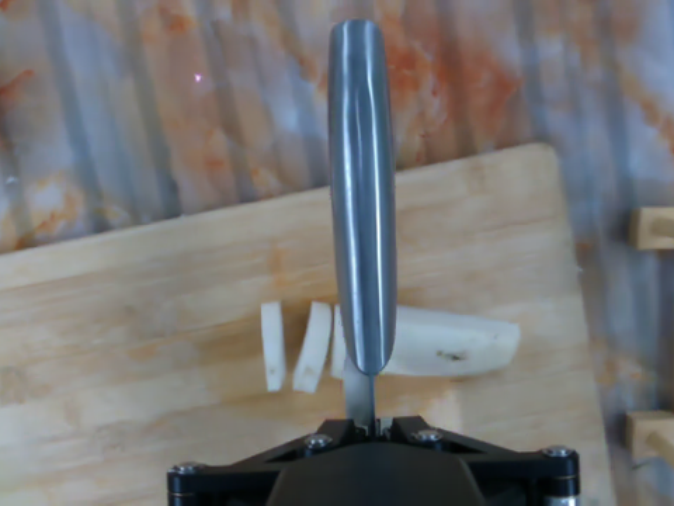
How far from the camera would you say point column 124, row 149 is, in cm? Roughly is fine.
The camera is 35 cm from point column 124, row 149.
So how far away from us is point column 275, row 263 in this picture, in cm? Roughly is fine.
33 cm, roughly.
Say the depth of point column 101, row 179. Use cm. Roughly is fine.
35 cm, roughly.
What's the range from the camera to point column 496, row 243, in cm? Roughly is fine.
32 cm, roughly.
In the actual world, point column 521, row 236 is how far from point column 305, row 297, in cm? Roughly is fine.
Roughly 12 cm in a straight line.
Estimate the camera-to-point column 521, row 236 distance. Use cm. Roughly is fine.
The depth is 32 cm.
